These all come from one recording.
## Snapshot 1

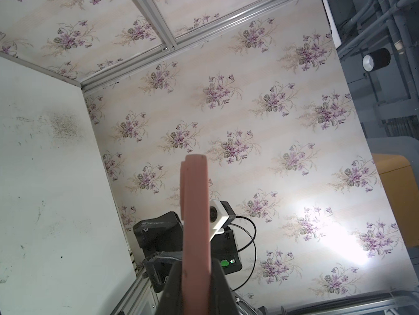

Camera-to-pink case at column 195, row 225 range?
88 mm

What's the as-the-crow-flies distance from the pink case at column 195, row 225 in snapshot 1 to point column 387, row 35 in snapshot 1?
2978 mm

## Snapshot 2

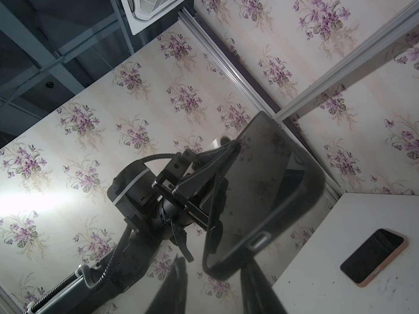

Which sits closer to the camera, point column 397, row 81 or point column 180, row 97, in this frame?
Point column 397, row 81

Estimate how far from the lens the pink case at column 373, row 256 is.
440 mm

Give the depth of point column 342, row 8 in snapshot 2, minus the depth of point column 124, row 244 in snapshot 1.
-339 mm

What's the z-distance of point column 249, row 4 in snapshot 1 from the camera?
733 mm

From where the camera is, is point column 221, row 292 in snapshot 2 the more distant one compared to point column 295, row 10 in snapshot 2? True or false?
True

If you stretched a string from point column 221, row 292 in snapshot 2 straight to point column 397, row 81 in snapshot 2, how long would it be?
766 mm

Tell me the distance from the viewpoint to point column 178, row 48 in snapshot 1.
786 mm

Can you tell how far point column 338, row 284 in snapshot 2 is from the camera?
464 mm

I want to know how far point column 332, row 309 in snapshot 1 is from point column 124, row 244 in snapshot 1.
770 mm

